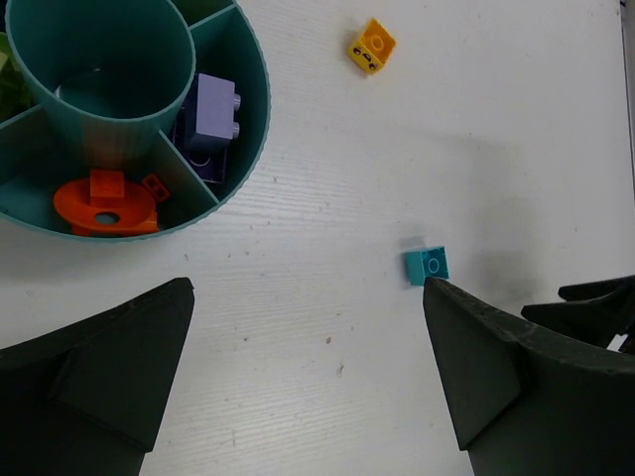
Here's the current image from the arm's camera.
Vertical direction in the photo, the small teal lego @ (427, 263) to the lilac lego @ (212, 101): up.
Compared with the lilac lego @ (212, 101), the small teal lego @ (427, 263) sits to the right in the photo.
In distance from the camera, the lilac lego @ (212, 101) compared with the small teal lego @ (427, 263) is closer.
